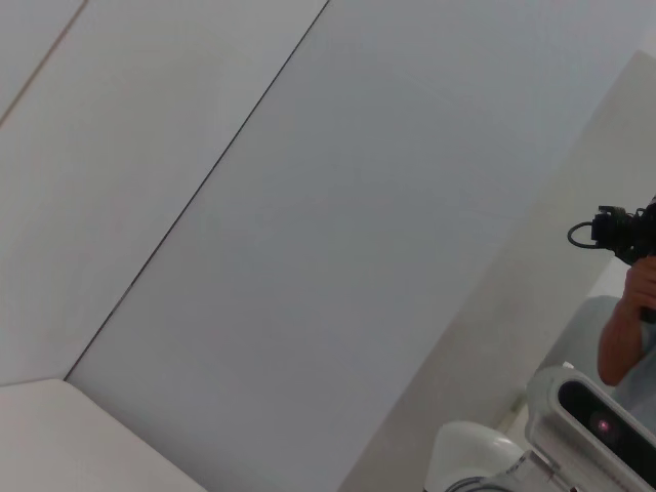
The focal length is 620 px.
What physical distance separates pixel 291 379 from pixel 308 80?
1.351 feet

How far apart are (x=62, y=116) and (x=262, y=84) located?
1.224ft

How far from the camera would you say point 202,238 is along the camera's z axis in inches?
33.90

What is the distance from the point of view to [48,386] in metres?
0.801

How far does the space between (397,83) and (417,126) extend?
0.066 m

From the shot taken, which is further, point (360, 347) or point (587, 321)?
point (587, 321)

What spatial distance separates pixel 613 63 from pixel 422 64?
0.243 m

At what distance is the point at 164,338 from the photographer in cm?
84.8

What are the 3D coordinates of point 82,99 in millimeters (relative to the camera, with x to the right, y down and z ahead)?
(-205, -128, 541)

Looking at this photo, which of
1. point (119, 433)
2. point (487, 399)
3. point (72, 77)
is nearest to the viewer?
point (72, 77)

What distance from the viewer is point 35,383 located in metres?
0.784

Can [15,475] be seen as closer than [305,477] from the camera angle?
Yes

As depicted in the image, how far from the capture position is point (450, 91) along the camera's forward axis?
844 mm

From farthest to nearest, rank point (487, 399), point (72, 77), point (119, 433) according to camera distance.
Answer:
point (487, 399) > point (119, 433) > point (72, 77)

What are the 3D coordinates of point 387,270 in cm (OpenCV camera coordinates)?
(8.9, 2.8, 83.5)

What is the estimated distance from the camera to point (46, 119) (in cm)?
51.5

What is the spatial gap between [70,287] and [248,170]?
0.922ft

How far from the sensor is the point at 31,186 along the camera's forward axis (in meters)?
0.549

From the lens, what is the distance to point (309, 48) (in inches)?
34.39

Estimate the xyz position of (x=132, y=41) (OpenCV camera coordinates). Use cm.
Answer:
(-16.6, -18.3, 55.6)

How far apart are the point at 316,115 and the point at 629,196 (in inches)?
39.74

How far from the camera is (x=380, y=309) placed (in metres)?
0.832

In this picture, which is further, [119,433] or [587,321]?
[587,321]
